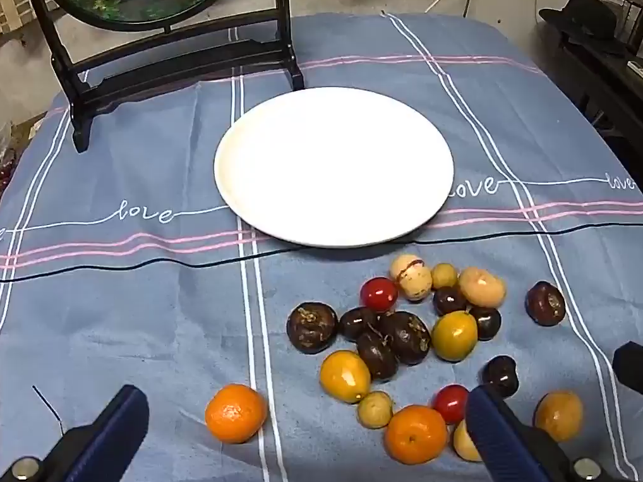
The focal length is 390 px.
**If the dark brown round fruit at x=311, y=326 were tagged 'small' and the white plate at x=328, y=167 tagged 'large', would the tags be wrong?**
No.

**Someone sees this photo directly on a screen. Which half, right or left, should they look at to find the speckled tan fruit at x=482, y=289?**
Right.

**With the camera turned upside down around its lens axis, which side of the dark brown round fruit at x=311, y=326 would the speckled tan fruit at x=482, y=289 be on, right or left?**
Left.

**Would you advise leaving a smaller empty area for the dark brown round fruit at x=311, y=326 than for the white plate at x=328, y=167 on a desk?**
Yes.

